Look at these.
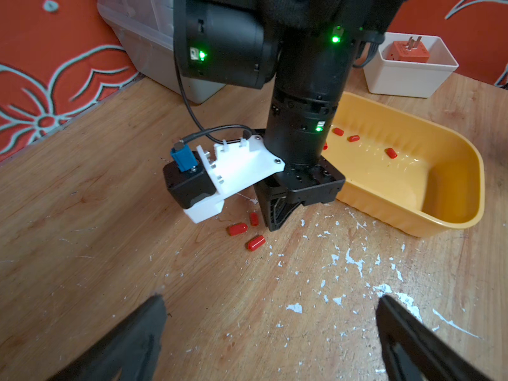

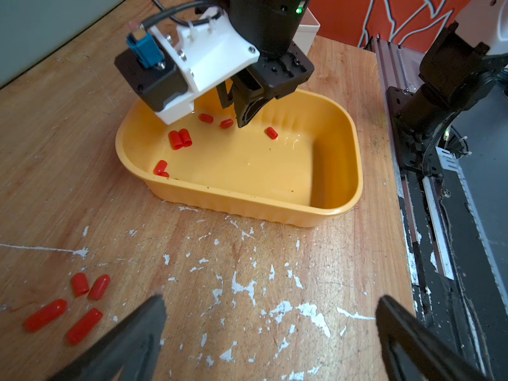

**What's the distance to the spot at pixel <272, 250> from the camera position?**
about 0.236 m

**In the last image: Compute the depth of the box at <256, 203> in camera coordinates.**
about 0.197 m

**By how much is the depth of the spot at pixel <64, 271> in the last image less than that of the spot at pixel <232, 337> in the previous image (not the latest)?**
0.033 m

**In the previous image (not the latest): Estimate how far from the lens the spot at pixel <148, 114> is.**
about 0.414 m

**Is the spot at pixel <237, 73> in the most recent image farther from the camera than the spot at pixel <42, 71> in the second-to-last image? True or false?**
false

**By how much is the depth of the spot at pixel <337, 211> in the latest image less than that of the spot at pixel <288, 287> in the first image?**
0.067 m

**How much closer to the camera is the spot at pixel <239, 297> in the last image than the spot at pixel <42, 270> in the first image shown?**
0.068 m

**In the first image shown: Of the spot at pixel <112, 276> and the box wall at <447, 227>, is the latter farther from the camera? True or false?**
false

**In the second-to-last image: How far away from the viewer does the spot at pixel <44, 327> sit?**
about 0.249 m

